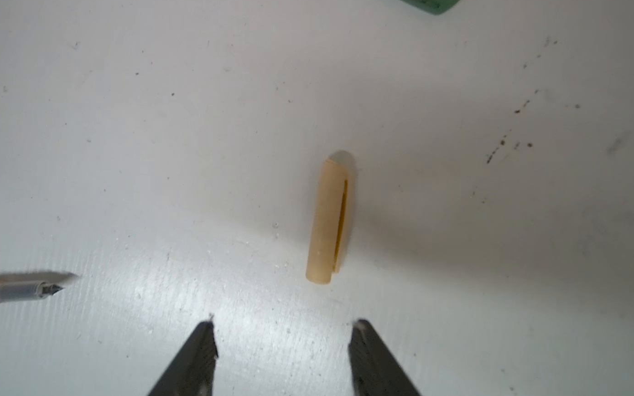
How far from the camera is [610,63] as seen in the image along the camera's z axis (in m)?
0.160

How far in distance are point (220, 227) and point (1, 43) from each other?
0.569 feet

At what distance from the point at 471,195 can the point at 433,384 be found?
93 millimetres

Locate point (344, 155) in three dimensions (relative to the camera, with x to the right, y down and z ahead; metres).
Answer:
(0.014, -0.022, 0.164)

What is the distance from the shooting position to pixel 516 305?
170 millimetres

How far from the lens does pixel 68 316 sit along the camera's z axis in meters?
0.173

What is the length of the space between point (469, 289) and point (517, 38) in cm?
12.0

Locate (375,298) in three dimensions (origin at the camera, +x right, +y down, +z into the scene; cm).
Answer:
(2.9, 4.8, 17.1)

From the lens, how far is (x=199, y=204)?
16.7cm

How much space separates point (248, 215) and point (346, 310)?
7.0 centimetres

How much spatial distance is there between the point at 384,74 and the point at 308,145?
2.08 inches

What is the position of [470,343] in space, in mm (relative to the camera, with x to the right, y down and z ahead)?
(75, 67, 172)

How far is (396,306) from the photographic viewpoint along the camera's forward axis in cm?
17.1

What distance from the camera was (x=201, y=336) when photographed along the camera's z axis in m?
0.083

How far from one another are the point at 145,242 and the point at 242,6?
0.137 m

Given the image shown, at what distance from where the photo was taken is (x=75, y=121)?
16.3 cm

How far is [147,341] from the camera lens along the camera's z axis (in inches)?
6.85

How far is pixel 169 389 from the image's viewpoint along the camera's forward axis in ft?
0.219
